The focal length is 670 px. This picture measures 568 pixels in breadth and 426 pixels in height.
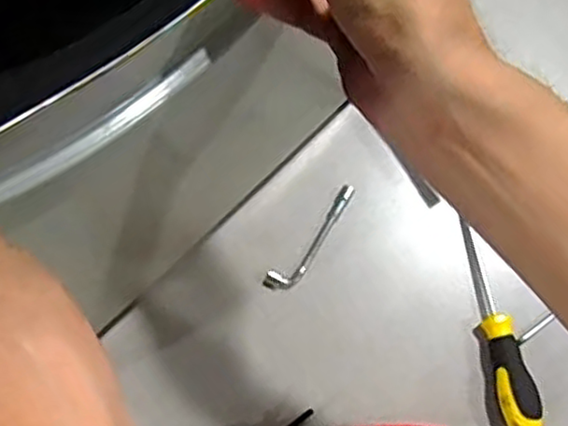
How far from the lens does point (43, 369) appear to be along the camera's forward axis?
0.19 m

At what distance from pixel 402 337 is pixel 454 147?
333 millimetres

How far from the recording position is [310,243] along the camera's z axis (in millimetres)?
589

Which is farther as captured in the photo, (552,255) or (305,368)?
(305,368)

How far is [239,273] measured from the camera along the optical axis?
1.896 feet

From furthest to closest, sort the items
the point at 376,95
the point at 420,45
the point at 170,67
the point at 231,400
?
the point at 231,400 → the point at 170,67 → the point at 376,95 → the point at 420,45

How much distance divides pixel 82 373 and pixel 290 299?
1.274ft

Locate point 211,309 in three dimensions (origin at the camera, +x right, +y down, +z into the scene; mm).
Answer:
(-61, 84, 570)

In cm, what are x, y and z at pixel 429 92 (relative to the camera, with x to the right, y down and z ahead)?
(5.7, -4.6, 26.5)

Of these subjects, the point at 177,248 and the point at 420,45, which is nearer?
the point at 420,45

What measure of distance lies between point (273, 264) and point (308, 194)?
7.0 cm

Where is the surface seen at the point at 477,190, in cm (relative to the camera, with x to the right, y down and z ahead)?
(8.1, -0.9, 27.9)

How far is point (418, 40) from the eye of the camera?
259 mm

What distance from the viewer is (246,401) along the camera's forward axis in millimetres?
551

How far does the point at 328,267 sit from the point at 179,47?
0.937 feet

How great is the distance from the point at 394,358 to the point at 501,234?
307mm

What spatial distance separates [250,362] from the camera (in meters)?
0.56

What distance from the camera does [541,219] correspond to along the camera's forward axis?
0.884 ft

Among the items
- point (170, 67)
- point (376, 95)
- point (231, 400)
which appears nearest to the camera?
point (376, 95)

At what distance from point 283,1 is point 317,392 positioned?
34.3 centimetres

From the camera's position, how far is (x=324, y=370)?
0.56m

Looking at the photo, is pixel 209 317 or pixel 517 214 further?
pixel 209 317

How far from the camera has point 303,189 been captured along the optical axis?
59.7cm
